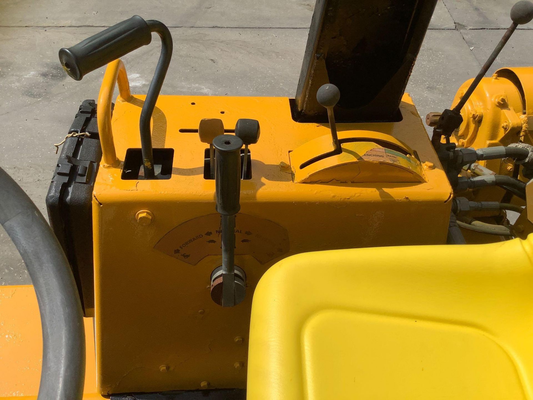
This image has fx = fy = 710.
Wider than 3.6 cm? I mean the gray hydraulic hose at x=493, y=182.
No.
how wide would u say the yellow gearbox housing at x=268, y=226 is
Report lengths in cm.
50 cm.
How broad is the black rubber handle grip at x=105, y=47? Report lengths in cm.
4 cm.
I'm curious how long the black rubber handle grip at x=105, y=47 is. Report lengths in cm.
12 cm.
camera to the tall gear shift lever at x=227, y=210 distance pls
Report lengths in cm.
91 cm.
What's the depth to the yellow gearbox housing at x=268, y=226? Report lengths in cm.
101 cm.
